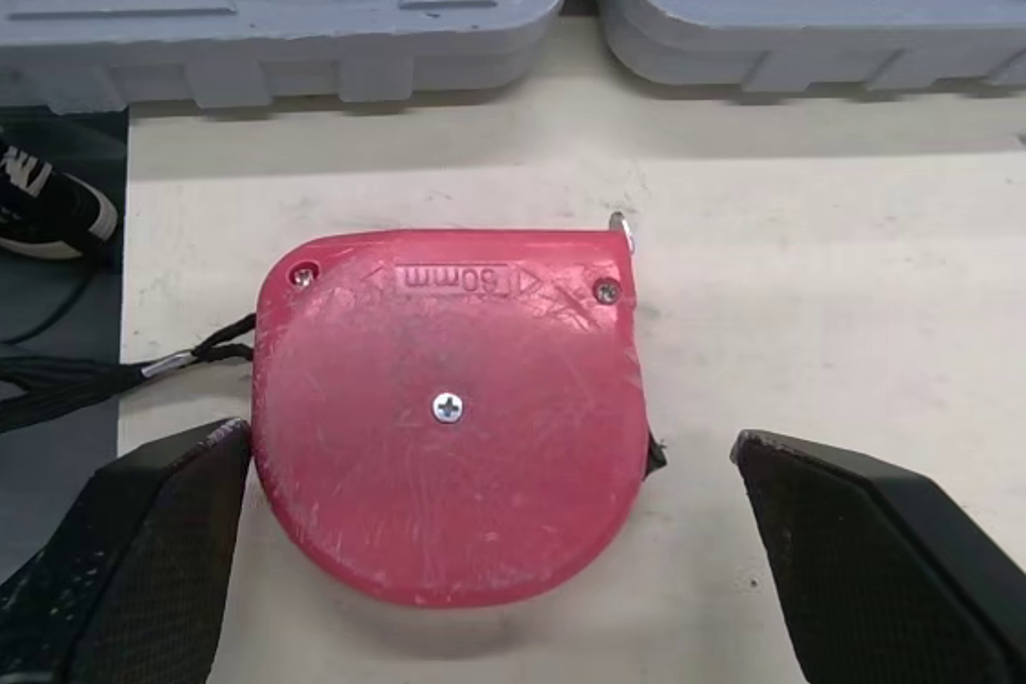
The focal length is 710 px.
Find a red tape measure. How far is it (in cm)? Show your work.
Pixel: (453, 426)
Endpoints: (254, 430), (644, 405)
Size in the image = sqrt((644 - 254)**2 + (430 - 405)**2) = 391 px
Real size ~ 5.2 cm
Distance from the camera = focal length * real size / size in the image = 710 * 5.2 / 391 = 9.4 cm
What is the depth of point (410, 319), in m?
0.096
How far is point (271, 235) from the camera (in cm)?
11.9
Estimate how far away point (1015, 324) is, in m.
0.129
